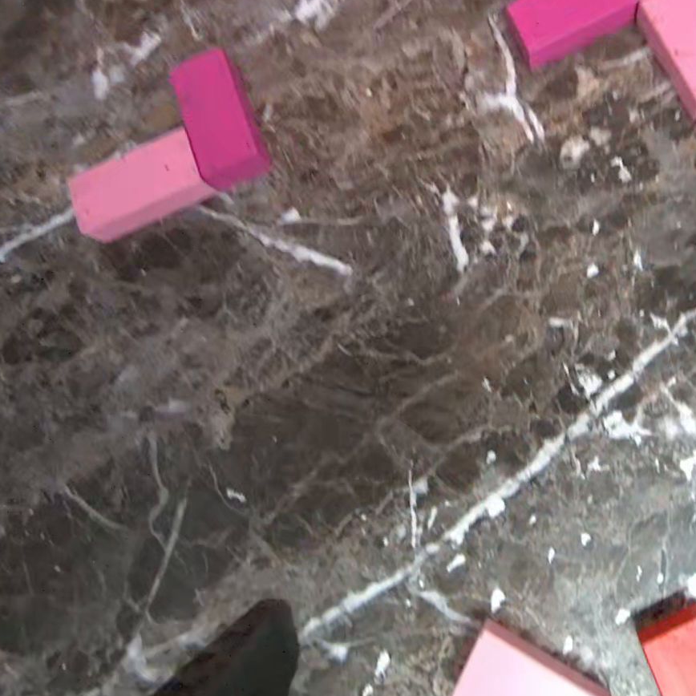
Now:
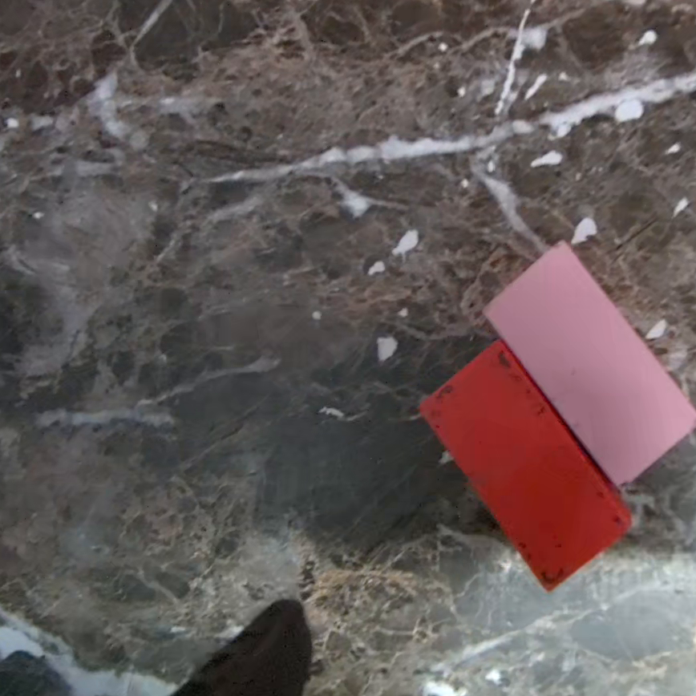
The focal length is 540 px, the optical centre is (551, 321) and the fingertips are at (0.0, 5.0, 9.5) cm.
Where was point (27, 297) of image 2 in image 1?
out of view
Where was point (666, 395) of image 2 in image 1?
out of view
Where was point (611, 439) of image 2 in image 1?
out of view
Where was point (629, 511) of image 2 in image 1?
out of view
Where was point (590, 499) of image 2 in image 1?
out of view
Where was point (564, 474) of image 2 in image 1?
out of view
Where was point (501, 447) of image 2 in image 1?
out of view
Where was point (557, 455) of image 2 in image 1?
out of view
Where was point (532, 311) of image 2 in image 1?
[482, 687]
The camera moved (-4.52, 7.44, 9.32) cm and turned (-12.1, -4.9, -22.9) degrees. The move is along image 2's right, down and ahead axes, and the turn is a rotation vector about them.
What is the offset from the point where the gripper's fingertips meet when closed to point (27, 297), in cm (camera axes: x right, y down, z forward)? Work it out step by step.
Match in image 1: out of view, so can't triangulate
Depth by eye ≈ 17.4 cm
Right of the camera = (x - centre x) * depth / focal length = (27 - 551) * 17.4 / 540 = -16.9 cm
Down from the camera = (y - centre y) * depth / focal length = (297 - 321) * 17.4 / 540 = -0.8 cm
Offset = (right, down, depth) - fingertips = (-16.9, -0.8, 17.4) - (0.0, 5.0, 9.5) = (-16.9, -5.8, 7.9) cm
Between the fingers? no
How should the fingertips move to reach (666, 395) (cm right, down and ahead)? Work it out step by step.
Match in image 1: out of view, so can't triangulate
Depth by eye ≈ 14.5 cm
Right of the camera = (x - centre x) * depth / focal length = (666 - 551) * 14.5 / 540 = 3.1 cm
Down from the camera = (y - centre y) * depth / focal length = (395 - 321) * 14.5 / 540 = 2.0 cm
Offset = (right, down, depth) - fingertips = (3.1, 2.0, 14.5) - (0.0, 5.0, 9.5) = (3.1, -3.0, 5.0) cm
Between the fingers? no
